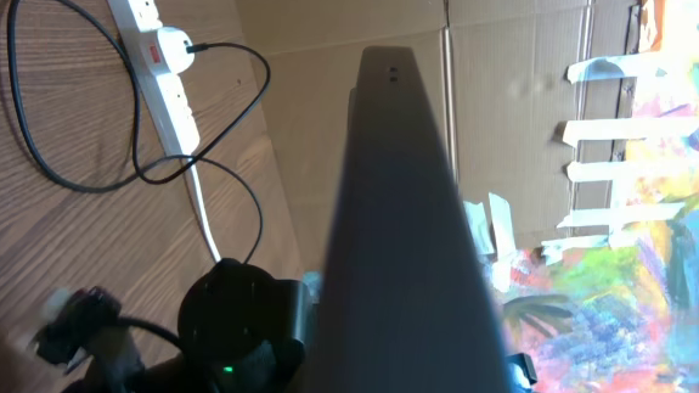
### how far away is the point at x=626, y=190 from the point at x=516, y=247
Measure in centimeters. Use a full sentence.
The distance separating the point at x=516, y=247 and the point at x=626, y=190 is roughly 32.2 centimetres.

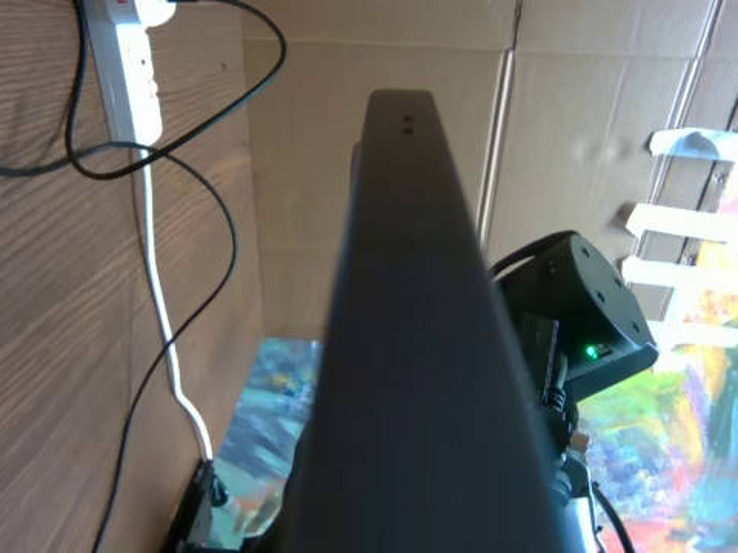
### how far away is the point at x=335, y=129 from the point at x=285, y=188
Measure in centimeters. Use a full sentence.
The distance separating the point at x=285, y=188 and the point at x=335, y=129 is roughly 14.7 centimetres.

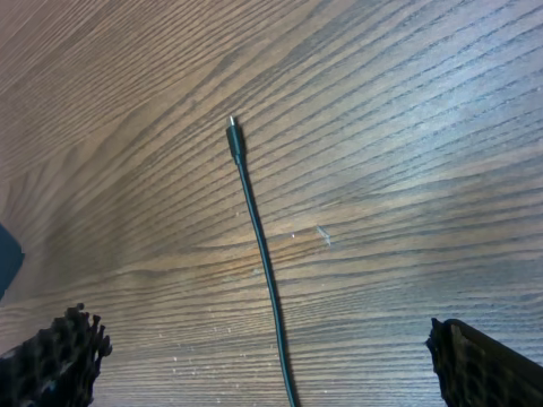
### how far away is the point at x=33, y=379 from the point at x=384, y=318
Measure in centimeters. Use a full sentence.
The distance separating the point at x=384, y=318 and the point at x=33, y=379 is roughly 19.2 centimetres.

